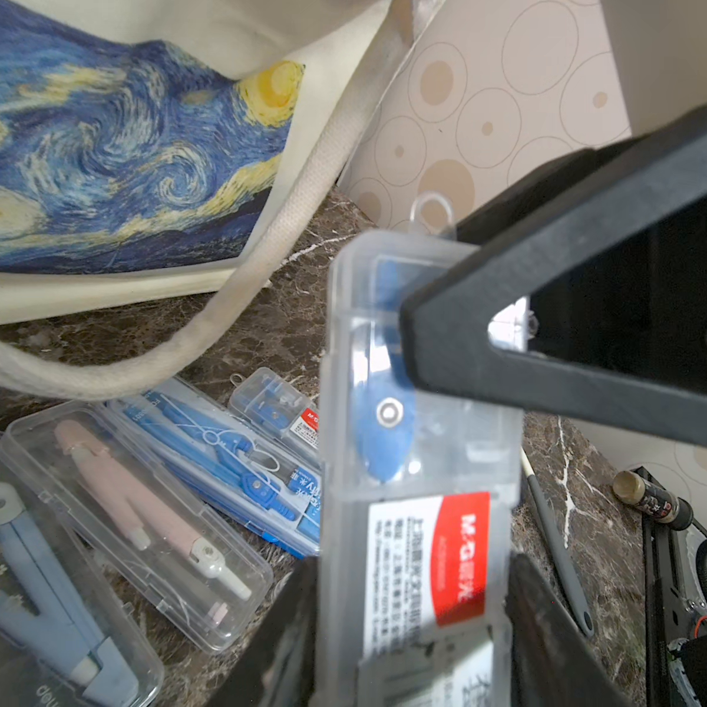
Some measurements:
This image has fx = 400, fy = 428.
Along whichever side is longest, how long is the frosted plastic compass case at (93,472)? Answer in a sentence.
The estimate for the length of the frosted plastic compass case at (93,472) is 14.1 centimetres.

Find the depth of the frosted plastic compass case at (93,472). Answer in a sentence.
The frosted plastic compass case at (93,472) lies at roughly 19.5 centimetres from the camera.

